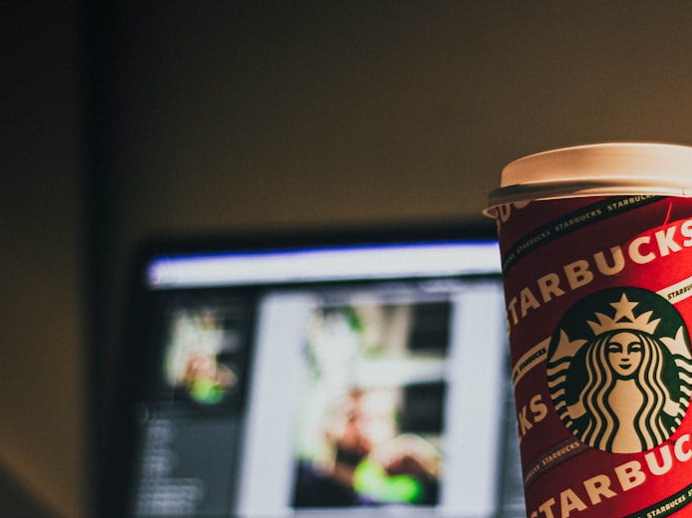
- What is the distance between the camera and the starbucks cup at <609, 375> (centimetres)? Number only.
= 46
